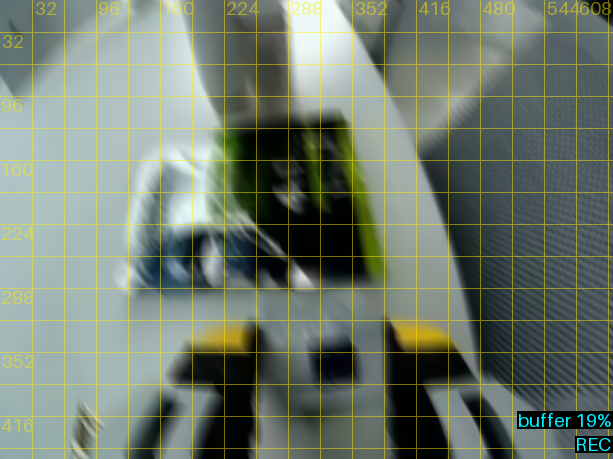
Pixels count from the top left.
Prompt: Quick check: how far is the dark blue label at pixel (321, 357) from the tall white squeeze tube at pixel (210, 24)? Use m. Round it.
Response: 0.18

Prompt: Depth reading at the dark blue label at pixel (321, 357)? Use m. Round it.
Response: 0.12

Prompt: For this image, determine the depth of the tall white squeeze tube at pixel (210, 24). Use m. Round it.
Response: 0.10

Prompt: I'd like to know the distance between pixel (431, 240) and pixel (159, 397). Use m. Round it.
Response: 0.15

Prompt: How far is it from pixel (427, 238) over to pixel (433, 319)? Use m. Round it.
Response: 0.05

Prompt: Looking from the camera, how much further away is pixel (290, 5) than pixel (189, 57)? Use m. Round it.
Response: 0.07

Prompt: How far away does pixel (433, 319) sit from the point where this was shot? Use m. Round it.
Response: 0.12

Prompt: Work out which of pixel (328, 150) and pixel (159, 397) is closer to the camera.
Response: pixel (159, 397)

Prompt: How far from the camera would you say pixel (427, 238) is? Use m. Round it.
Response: 0.14

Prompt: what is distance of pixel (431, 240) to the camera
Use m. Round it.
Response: 0.14

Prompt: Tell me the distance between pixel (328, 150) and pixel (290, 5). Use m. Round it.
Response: 0.36

